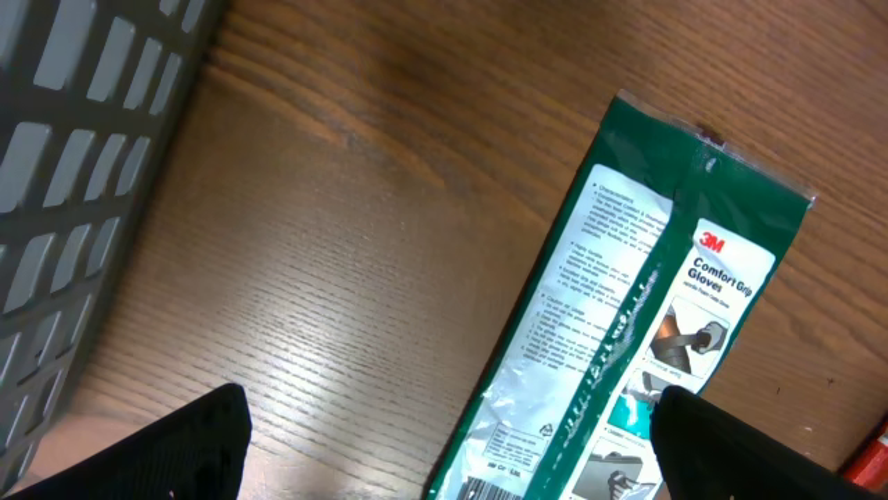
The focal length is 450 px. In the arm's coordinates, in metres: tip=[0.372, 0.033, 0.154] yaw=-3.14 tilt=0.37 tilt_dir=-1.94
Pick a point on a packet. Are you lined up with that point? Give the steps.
Packet: pixel (673, 231)
Spot straight below the gripper: (405, 279)
Gap right in the image ≈ 0.154 m
Gap up in the image ≈ 0.029 m
Image right, in the arm's axes = (cos(yaw), sin(yaw)) = (cos(-3.14), sin(-3.14)) = (-1.000, -0.002)
Image up, in the arm's axes = (-sin(yaw), cos(yaw)) = (0.002, -1.000)
Move = gap right × image right + gap up × image up = 0.154 × (-1.000, -0.002) + 0.029 × (0.002, -1.000) = (-0.154, -0.029) m
Goal = tip + move = (0.372, 0.033) + (-0.154, -0.029) = (0.218, 0.004) m
Length of the move = √((-0.154)² + (-0.029)²) = 0.157 m
Lined up (within 0.02 m)? 0.157 ≥ 0.02, so no
